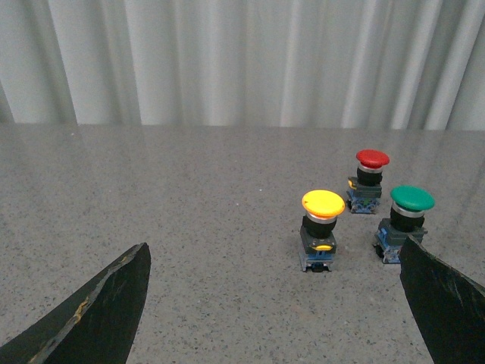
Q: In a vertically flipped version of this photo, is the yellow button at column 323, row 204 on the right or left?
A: Right.
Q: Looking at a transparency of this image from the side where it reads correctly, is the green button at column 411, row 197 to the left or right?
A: Right.
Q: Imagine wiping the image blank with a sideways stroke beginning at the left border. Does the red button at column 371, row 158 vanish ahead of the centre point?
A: No.
